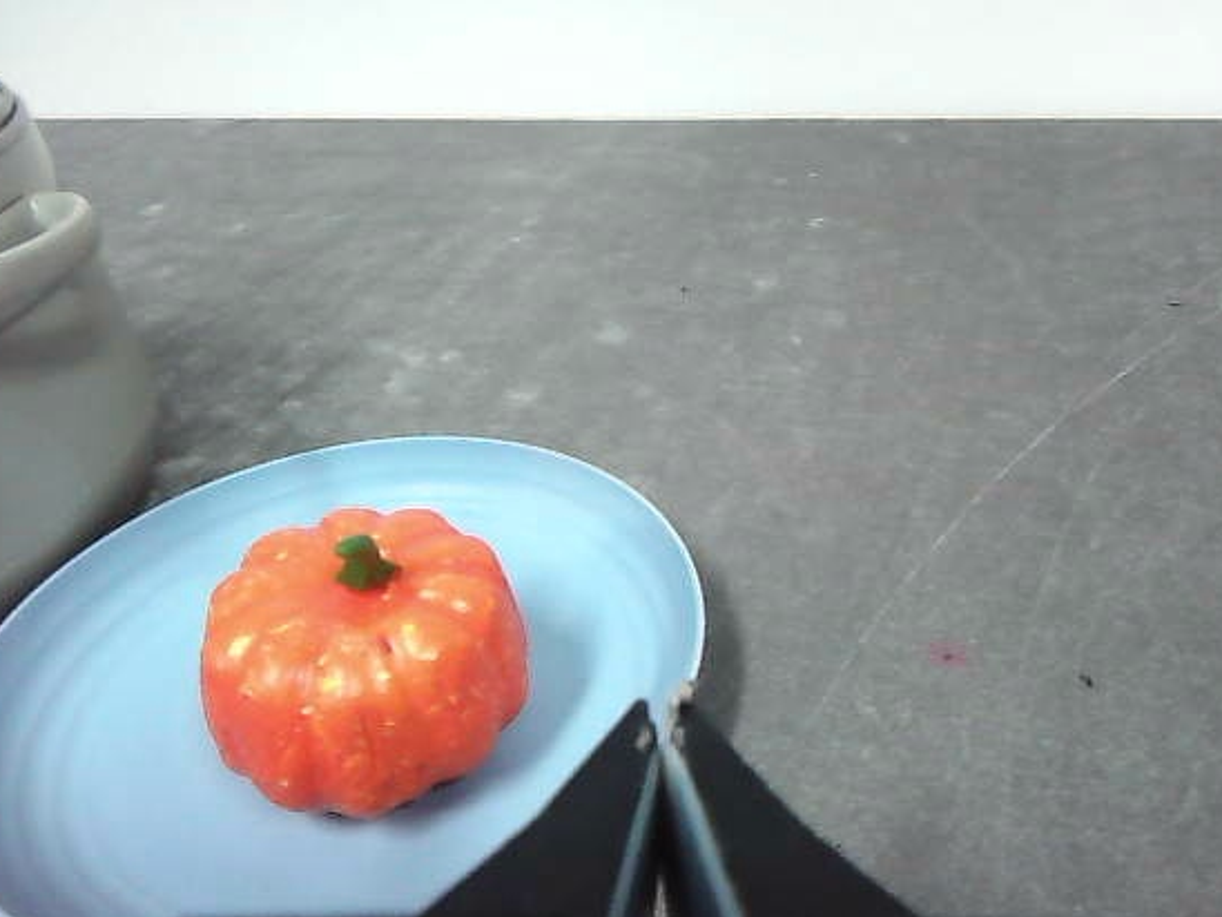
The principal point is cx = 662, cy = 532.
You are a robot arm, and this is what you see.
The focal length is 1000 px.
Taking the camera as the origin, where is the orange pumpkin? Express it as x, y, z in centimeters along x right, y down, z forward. -6.8, 2.4, 22.9
